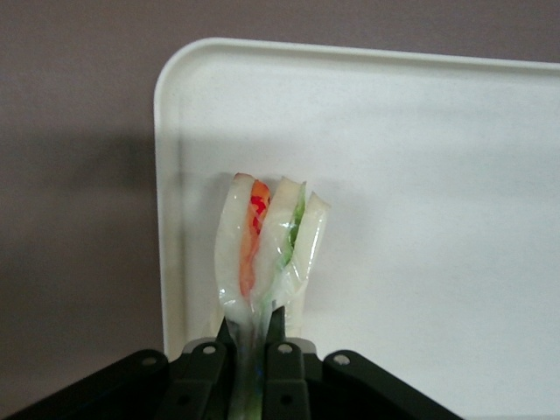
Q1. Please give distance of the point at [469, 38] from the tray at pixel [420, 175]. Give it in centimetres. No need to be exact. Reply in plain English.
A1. Estimated: 8 cm.

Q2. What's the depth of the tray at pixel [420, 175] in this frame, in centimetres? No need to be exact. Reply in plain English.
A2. 20 cm or so.

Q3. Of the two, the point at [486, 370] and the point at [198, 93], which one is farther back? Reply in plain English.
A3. The farther one is the point at [486, 370].

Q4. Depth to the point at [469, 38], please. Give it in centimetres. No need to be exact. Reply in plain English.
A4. Estimated at 19 cm.

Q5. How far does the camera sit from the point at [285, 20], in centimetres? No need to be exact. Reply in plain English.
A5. The camera is 18 cm from the point at [285, 20].

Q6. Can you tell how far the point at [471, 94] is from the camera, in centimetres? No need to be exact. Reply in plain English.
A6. I'd estimate 19 cm.

